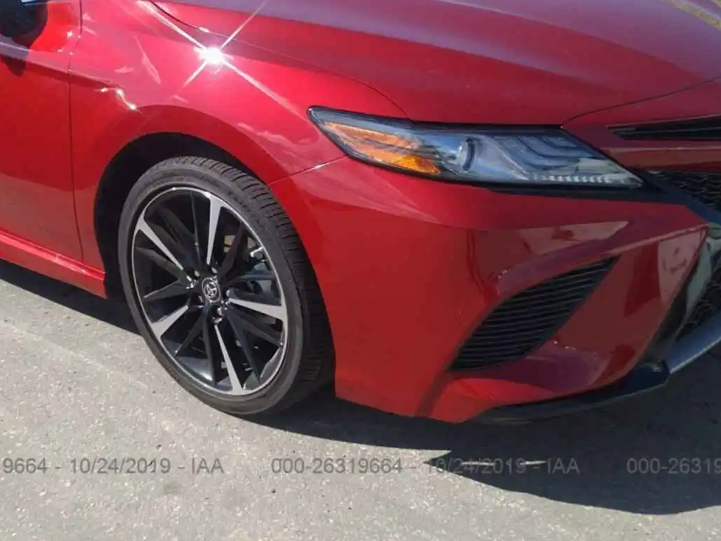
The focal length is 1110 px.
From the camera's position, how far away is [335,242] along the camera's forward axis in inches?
104

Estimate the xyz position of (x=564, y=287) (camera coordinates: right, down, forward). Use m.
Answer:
(0.45, 0.04, 2.55)

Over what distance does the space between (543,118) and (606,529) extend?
98 cm

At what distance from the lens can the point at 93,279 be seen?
336 centimetres

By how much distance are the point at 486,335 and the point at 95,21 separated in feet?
4.63

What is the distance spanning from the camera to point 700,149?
2719 millimetres

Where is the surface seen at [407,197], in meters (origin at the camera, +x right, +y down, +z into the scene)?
(0.10, -0.16, 2.52)

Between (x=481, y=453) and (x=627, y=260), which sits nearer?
(x=627, y=260)

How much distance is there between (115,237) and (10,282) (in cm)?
94

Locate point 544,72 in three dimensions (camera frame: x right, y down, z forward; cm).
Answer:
(44, -47, 269)

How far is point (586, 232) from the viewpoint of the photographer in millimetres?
2518

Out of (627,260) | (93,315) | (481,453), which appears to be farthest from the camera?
(93,315)

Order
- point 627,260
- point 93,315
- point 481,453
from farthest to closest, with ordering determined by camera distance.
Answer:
point 93,315, point 481,453, point 627,260

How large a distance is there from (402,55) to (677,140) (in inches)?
26.6

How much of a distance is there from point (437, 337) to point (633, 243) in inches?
19.0

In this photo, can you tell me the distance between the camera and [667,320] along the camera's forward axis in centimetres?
264

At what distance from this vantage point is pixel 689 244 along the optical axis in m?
2.60

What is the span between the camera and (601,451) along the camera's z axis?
9.91ft

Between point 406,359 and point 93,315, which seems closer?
point 406,359

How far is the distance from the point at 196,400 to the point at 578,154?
1379mm

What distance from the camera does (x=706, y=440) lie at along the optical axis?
3.05m

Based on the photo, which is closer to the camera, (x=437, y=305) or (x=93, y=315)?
(x=437, y=305)

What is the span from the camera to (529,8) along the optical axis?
3050 mm
